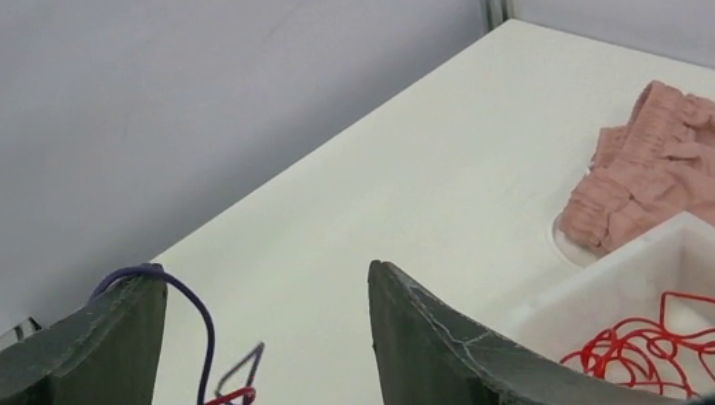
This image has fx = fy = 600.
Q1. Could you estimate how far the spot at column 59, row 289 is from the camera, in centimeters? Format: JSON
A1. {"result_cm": 64.6}

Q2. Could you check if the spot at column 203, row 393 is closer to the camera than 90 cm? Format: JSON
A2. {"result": true}

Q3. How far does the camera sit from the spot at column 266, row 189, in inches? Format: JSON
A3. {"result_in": 27.1}

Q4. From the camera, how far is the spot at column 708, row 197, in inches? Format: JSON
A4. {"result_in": 18.2}

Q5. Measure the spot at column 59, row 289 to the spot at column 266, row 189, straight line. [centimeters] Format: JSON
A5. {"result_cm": 26.7}

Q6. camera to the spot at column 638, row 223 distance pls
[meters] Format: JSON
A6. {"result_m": 0.465}

